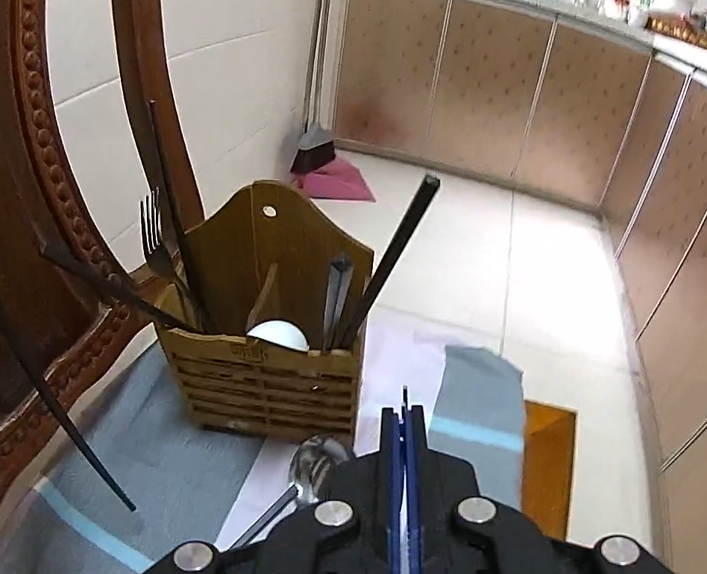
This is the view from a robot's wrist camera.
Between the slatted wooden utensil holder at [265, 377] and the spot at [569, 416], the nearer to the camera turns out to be the slatted wooden utensil holder at [265, 377].
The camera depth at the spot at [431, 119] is 64.8 in.
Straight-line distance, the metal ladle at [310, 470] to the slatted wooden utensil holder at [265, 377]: 3.1 in.
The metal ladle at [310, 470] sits 12.4 in from the camera.
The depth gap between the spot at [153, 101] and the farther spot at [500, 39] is 40.9 in.
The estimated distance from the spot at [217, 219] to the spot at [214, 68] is 31.6 in.
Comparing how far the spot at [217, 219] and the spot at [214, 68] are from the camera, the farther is the spot at [214, 68].
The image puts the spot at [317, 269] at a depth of 12.3 in.
